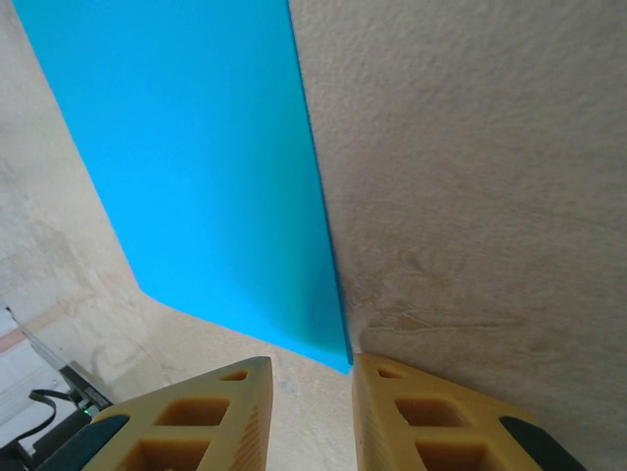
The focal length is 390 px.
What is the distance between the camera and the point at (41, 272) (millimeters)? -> 284 mm
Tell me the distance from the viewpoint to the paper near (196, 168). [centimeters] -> 10 cm
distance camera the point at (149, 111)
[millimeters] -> 97 mm
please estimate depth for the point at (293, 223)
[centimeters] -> 8 cm
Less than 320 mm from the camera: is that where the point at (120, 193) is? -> yes
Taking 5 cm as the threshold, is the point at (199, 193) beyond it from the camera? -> yes
